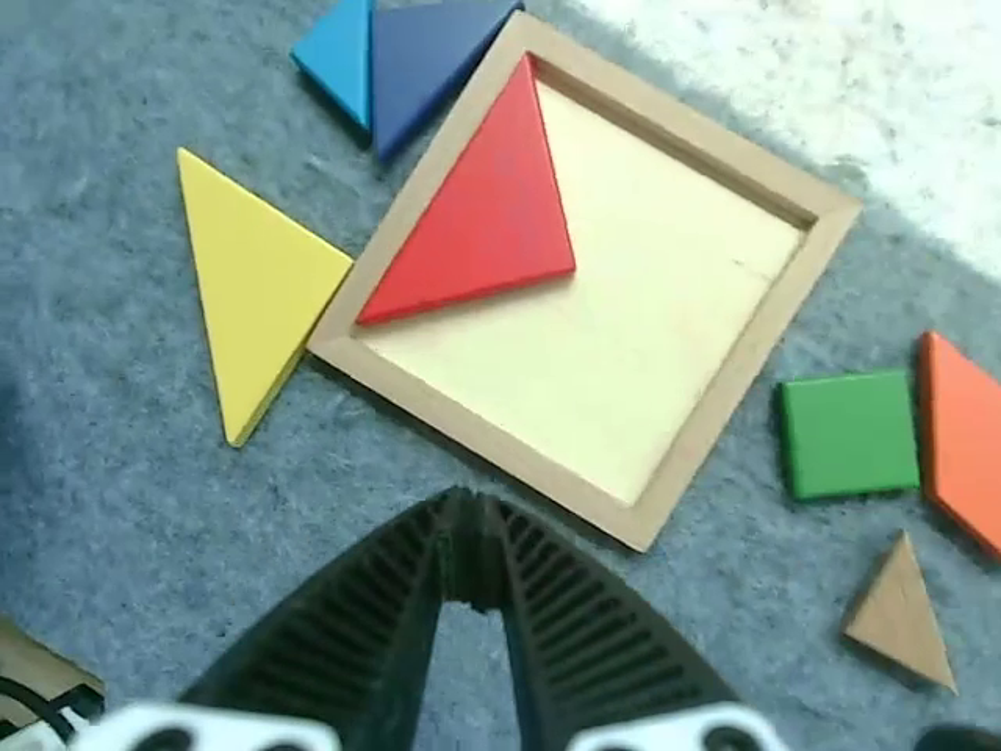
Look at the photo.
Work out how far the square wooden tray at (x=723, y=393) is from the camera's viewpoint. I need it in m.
Around 0.212 metres.

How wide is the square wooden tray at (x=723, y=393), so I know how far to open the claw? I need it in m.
My estimate is 0.123 metres.

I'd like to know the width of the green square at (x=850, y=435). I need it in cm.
Around 3.8 centimetres, I'd say.

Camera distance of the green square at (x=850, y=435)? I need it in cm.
20.9 centimetres or so.

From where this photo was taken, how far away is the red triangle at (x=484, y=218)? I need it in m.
Close to 0.221 metres.

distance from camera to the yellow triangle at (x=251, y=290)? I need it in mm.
224 millimetres or so.

